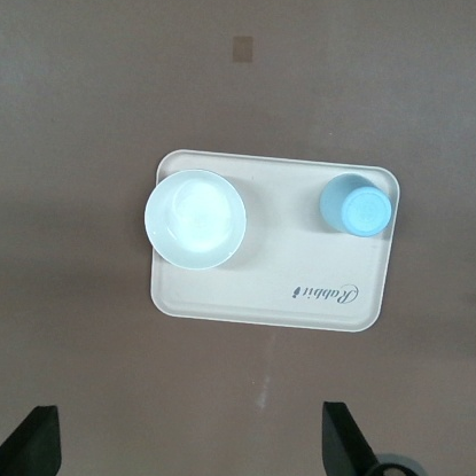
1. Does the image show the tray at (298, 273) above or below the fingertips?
Above
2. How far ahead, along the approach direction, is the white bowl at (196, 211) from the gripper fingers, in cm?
40.4 cm
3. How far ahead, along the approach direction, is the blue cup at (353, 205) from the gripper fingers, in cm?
31.0 cm
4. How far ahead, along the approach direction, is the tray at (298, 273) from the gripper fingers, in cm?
42.8 cm
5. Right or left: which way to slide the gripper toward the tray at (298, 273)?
Right
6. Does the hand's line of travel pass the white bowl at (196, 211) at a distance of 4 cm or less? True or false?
False
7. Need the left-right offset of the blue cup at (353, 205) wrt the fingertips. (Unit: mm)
Right 148 mm
